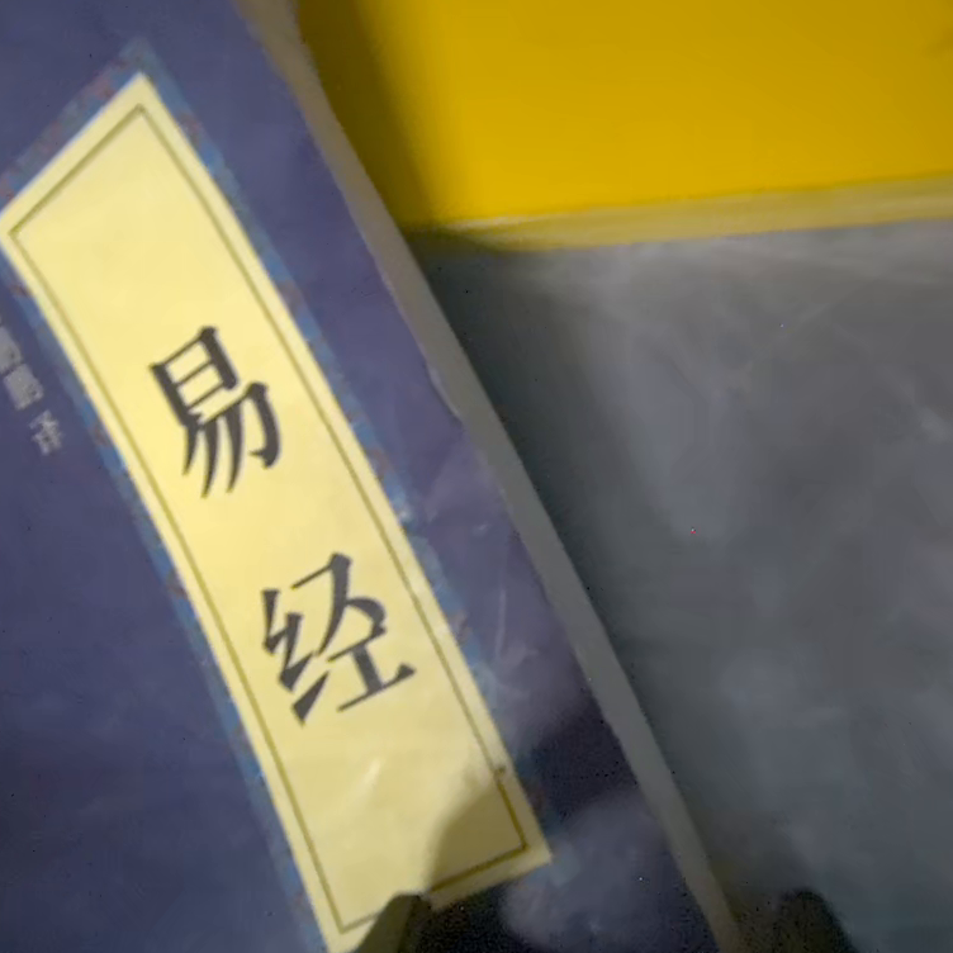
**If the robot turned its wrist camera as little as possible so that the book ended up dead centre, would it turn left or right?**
left

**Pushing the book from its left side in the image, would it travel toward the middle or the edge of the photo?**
the middle

